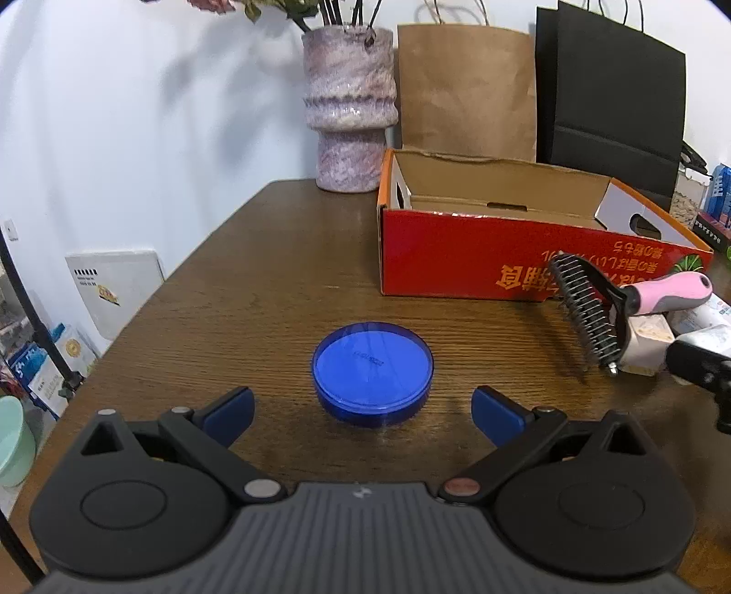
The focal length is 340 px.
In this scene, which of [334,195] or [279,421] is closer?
[279,421]

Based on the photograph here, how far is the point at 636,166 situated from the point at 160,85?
84.2 centimetres

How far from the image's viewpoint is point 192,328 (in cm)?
23.3

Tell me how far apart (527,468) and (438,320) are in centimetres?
17.1

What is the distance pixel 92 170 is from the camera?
0.583m

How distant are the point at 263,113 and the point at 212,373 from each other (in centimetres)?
49.2

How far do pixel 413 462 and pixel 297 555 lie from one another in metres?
0.119

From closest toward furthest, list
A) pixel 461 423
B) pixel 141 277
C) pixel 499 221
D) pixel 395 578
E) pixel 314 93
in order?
pixel 395 578
pixel 461 423
pixel 499 221
pixel 314 93
pixel 141 277

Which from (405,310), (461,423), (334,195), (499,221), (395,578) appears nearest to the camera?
(395,578)

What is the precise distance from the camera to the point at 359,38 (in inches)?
12.83

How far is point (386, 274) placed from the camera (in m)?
0.246

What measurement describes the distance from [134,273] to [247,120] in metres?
0.506

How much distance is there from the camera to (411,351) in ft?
0.616

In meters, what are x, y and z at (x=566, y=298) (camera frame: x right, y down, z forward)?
(0.123, -0.004, 0.181)

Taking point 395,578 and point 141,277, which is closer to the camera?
point 395,578

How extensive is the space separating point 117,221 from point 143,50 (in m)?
0.420

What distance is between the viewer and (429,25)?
36.1 cm

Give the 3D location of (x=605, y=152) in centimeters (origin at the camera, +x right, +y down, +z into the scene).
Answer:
(34.9, -21.9, 36.3)

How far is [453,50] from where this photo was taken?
14.65 inches

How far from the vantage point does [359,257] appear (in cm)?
30.9

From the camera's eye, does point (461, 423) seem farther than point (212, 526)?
Yes

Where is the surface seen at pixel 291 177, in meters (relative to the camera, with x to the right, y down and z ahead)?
(-0.129, -0.230, 0.572)

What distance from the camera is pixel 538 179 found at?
0.390 metres
